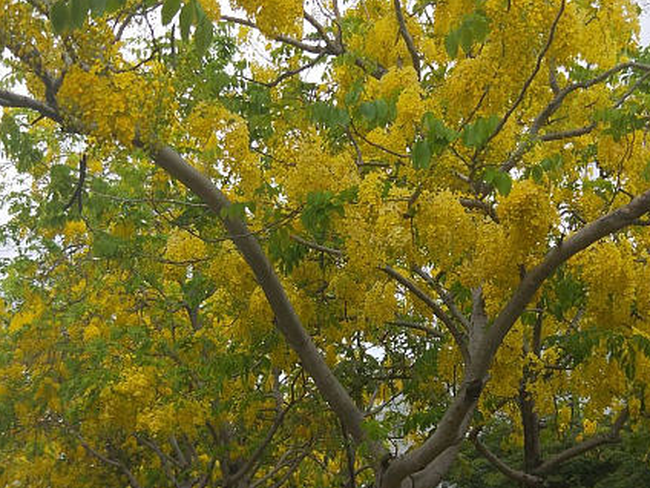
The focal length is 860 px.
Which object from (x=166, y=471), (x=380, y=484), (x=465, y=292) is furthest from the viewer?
(x=166, y=471)

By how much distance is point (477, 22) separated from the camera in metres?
4.60

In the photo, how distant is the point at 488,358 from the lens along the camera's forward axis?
4.72 meters

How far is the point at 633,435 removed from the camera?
317 inches

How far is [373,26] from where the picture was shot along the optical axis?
6.91 m

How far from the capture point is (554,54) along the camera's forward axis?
5.55 meters

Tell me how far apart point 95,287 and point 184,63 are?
5.69 meters

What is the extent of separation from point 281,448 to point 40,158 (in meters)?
8.98

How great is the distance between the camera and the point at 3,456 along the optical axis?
16.6m

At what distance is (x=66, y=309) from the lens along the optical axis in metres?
11.1

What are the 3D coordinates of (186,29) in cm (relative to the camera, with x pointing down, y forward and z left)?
(-89, 363, 58)

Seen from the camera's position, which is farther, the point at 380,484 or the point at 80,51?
the point at 380,484

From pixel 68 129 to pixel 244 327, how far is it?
245 centimetres

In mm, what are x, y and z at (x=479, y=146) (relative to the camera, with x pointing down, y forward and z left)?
(-556, 4924, -884)

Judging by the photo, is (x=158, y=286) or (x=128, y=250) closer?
(x=128, y=250)

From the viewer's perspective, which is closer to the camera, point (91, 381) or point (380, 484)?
point (380, 484)

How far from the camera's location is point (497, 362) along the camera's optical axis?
21.7ft

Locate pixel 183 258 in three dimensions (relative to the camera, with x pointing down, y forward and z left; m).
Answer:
(0.13, 7.30, 1.20)

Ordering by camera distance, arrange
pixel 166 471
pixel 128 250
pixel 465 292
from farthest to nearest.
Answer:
pixel 166 471 > pixel 128 250 > pixel 465 292

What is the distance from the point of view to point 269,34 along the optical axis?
5.87 m

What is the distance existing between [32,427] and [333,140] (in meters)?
9.52

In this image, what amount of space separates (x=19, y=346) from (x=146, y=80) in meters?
8.31

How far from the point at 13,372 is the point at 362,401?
20.3 ft
